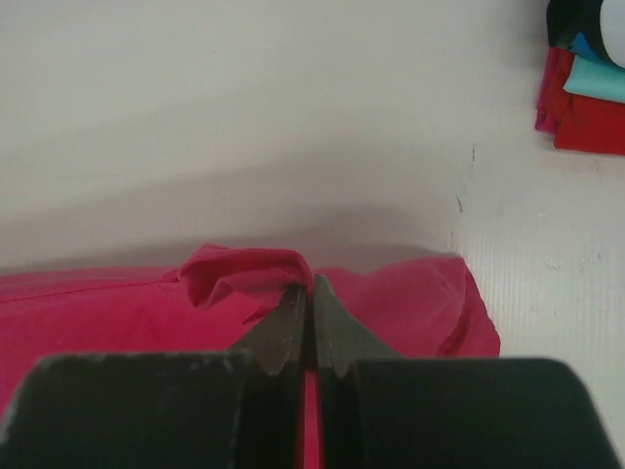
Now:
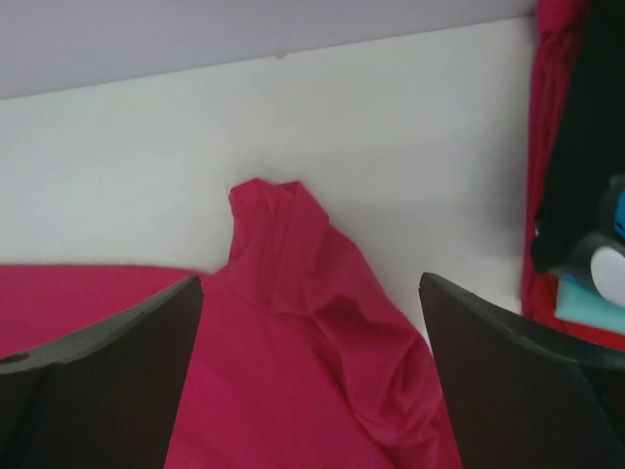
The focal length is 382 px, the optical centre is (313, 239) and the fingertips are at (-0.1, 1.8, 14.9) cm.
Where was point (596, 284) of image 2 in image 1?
[604, 41]
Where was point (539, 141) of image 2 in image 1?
out of view
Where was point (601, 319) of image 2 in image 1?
[604, 88]
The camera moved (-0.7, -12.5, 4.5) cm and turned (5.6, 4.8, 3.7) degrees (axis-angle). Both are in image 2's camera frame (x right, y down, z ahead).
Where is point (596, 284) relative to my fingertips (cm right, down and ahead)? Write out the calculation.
Match in image 1: (604, 41)
Lens distortion: small
Without the rotation = (604, 41) rotated by (-5.6, -4.8, -3.7) degrees = (534, 80)
Parallax in y = 80 − 284 = -204 px
Pixels from centre = 80 − 239 = -159 px
Depth = (focal length × move down − pixels from centre × move ahead) / parallax = (382 × (-12.5) − (-159) × 4.5) / (-204) = (-4775 − (-715.5)) / (-204) = -4059.5 / (-204) = 19.9 cm
Right of the camera ≈ 14.9 cm
Down from the camera ≈ 2.4 cm
Offset = (right, down, depth) − fingertips = (14.9, 2.4, 19.9) − (-0.1, 1.8, 14.9) = (15.0, 0.6, 5.0) cm
Would closing now pinch that exact spot? no
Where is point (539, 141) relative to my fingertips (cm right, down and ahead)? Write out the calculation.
Match in image 1: out of view, so can't triangulate
Depth ≈ 27.2 cm
Right of the camera ≈ 16.3 cm
Down from the camera ≈ -7.1 cm
Offset = (right, down, depth) − fingertips = (16.3, -7.1, 27.2) − (-0.1, 1.8, 14.9) = (16.4, -8.9, 12.3) cm
Would closing now pinch that exact spot? no
